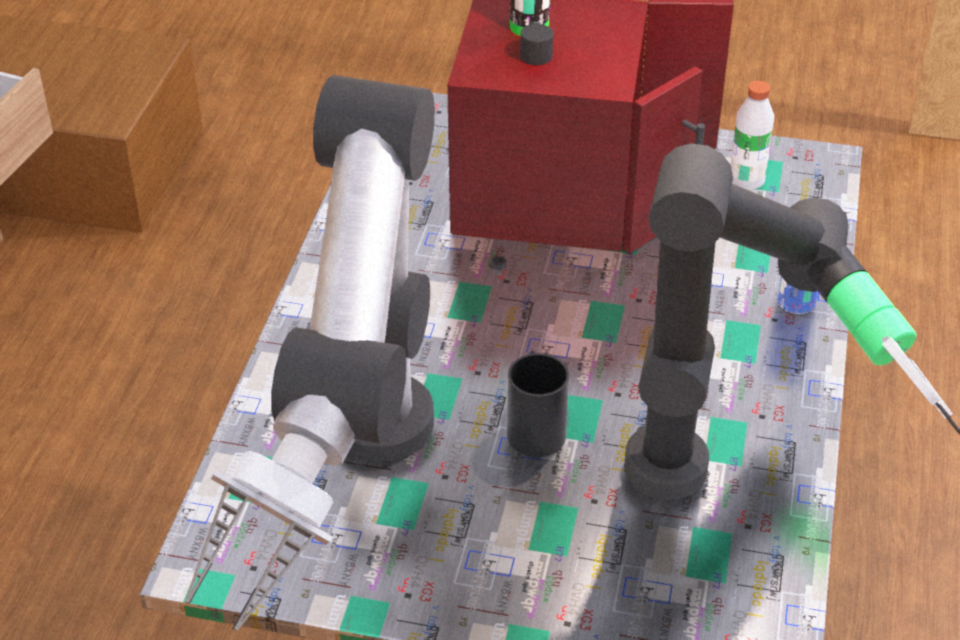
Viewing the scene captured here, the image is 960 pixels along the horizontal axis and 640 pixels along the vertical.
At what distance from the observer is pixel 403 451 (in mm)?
2020

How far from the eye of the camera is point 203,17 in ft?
12.93

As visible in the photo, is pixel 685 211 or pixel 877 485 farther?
pixel 877 485

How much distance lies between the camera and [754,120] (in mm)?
2347

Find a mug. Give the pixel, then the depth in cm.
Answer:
(533, 412), 197.8 cm

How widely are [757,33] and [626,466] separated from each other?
84.04 inches

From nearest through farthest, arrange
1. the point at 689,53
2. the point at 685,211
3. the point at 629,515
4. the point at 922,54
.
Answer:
1. the point at 685,211
2. the point at 629,515
3. the point at 689,53
4. the point at 922,54

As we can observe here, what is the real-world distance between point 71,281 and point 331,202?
164.4cm

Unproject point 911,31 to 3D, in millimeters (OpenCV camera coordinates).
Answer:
(1033, -691, 3891)

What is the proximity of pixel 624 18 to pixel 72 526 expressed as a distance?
50.40 inches

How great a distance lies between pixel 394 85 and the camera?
1.78 metres

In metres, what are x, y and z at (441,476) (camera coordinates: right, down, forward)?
(-0.048, 0.194, 2.009)

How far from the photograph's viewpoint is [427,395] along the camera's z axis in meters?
2.06

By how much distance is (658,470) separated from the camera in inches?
77.53

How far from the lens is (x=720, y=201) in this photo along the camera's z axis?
5.527 ft

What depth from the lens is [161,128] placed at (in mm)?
3359

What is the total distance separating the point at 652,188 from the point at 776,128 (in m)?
1.42

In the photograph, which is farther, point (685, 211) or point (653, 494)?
point (653, 494)
